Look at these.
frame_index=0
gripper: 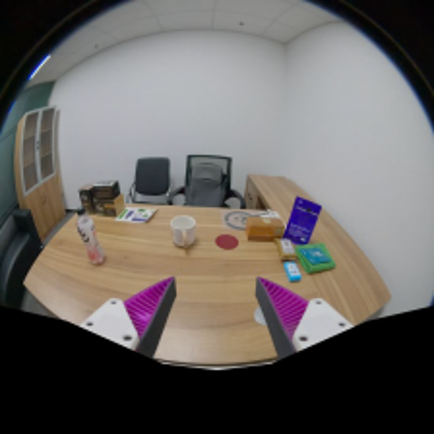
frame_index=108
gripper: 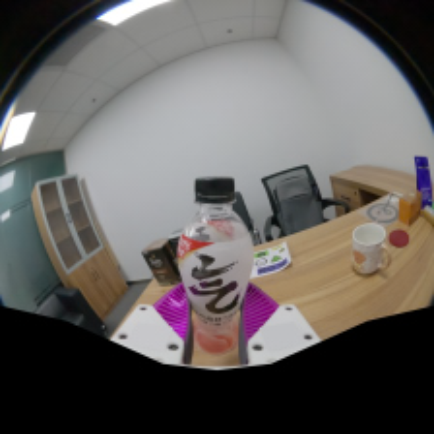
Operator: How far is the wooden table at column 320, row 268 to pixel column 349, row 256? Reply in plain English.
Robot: A straight line from the wooden table at column 320, row 268 to pixel column 349, row 256 would be 0.090 meters long.
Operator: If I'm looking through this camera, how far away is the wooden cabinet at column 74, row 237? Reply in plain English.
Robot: The distance from the camera to the wooden cabinet at column 74, row 237 is 1.501 meters.
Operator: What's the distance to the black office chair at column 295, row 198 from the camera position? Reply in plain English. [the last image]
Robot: The camera sees the black office chair at column 295, row 198 at a depth of 1.070 meters.
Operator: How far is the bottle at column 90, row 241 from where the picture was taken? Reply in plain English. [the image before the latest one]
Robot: In camera coordinates, the bottle at column 90, row 241 has a depth of 0.416 meters.
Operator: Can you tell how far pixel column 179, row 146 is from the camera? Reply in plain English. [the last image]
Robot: The image puts pixel column 179, row 146 at a depth of 1.575 meters.
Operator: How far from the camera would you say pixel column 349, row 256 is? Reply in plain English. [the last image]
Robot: The depth at pixel column 349, row 256 is 0.324 meters.
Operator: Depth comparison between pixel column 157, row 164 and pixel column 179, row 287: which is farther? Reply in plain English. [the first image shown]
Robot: In terms of distance to the camera, between pixel column 157, row 164 and pixel column 179, row 287 the larger belongs to pixel column 157, row 164.
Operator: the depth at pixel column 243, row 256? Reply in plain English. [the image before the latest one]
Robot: From the lens, pixel column 243, row 256 is about 0.593 meters away.
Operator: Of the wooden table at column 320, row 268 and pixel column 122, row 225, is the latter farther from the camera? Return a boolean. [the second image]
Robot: True
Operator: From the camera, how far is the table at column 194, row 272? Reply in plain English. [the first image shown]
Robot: Relative to the camera, the table at column 194, row 272 sits at a depth of 0.512 meters.
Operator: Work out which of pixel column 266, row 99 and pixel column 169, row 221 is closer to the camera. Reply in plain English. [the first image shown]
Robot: Checking pixel column 266, row 99 against pixel column 169, row 221, the one with less depth is pixel column 169, row 221.
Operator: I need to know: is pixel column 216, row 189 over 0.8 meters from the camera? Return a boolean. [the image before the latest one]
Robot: True
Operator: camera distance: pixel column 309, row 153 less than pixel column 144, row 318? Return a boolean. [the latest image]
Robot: False
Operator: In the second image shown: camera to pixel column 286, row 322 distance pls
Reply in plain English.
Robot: From where the picture was taken, pixel column 286, row 322 is about 0.079 meters away.
